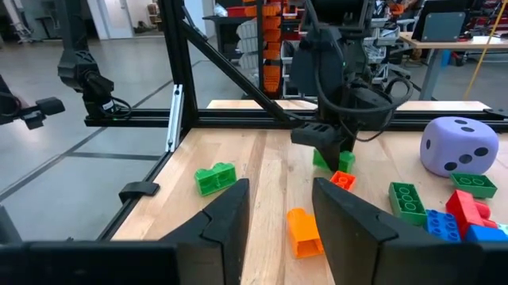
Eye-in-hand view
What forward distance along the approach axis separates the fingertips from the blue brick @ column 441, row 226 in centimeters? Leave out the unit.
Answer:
15.9
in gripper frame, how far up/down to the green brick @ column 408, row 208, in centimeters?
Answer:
down: 14.4
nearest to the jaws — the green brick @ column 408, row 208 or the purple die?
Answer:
green brick
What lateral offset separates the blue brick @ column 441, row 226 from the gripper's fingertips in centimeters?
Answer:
right: 21.6
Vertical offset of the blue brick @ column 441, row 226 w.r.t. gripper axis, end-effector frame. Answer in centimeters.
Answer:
down: 14.8
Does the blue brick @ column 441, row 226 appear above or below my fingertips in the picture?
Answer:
below
